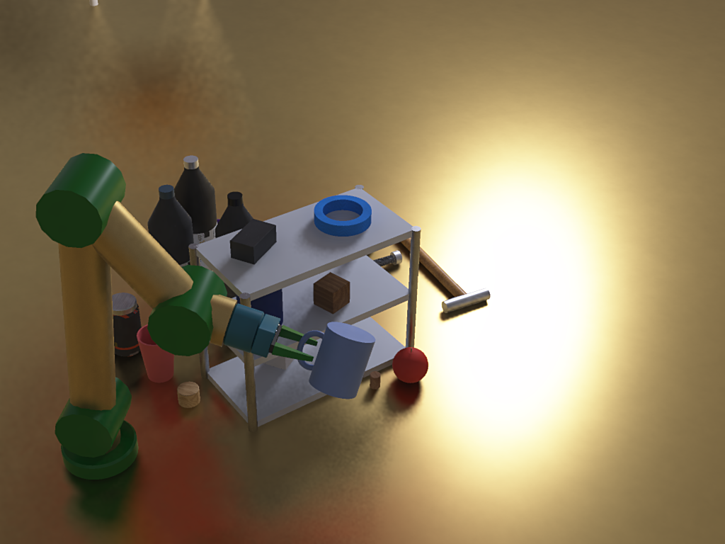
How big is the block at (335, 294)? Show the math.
True size ≈ 8.0 cm
Edge pixels: (313, 283), (349, 301)
Size in the image = √((349 − 313)² + (301 − 283)²) = 40 px
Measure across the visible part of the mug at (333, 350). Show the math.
True size ≈ 11.6 cm
Edge pixels: (320, 390), (343, 323)
Size in the image = √((343 − 320)² + (390 − 323)²) = 71 px
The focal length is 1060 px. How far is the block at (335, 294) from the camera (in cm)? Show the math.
Depth = focal length × true size ÷ size in the image = 1060 × 8.0 ÷ 40 = 212.0 cm
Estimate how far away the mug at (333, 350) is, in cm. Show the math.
Depth = focal length × true size ÷ size in the image = 1060 × 11.6 ÷ 71 = 173.2 cm
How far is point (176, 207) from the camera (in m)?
2.093
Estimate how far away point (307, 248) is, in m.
1.917
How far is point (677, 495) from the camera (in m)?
1.858
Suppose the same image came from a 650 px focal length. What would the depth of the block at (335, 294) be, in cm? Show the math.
Depth = focal length × true size ÷ size in the image = 650 × 8.0 ÷ 40 = 130.0 cm
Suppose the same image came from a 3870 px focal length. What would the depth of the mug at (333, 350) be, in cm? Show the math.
Depth = focal length × true size ÷ size in the image = 3870 × 11.6 ÷ 71 = 632.3 cm
